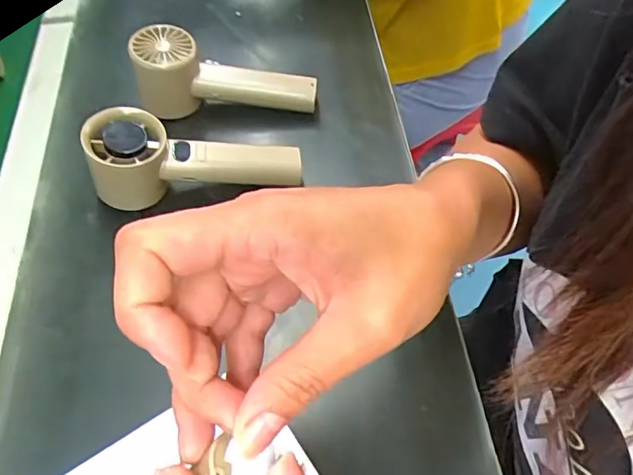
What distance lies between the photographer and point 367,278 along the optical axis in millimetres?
161

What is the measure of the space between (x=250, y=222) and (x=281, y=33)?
47.3cm

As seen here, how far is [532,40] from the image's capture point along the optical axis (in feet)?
0.983

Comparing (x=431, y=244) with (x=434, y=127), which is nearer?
(x=431, y=244)

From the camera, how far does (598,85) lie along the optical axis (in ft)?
0.783

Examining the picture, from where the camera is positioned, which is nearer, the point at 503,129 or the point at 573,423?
the point at 573,423

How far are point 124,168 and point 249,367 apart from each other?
225mm

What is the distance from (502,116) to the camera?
0.309 metres

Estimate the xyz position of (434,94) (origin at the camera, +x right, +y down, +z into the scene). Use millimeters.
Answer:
(169, -204, 736)

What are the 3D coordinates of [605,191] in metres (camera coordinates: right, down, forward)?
(0.121, -0.019, 0.215)

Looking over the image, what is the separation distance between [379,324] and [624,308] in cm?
11.6

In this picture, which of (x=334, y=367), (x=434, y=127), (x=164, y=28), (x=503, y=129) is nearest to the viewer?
(x=334, y=367)

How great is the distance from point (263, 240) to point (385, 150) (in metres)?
0.318

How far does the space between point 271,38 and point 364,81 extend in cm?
16.1

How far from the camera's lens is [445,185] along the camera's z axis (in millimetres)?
219

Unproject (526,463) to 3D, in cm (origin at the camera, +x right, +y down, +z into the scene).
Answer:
(12.6, 13.5, 30.9)

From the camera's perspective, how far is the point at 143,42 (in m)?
0.428

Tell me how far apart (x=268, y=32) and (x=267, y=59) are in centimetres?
4.2

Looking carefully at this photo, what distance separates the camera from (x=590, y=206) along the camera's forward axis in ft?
0.727

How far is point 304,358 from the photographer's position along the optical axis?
0.162 m

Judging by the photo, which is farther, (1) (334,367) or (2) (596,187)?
(2) (596,187)

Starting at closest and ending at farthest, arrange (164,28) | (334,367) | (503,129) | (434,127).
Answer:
(334,367), (503,129), (164,28), (434,127)

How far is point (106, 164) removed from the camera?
0.362 meters
